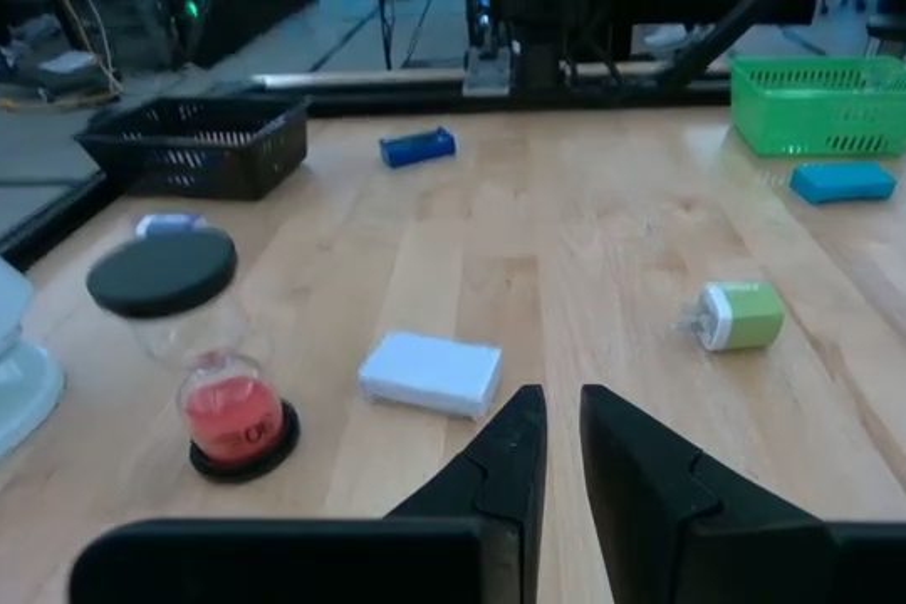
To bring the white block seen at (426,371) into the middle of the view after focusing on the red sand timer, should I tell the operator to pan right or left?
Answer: right
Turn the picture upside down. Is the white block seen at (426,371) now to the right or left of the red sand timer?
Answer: left
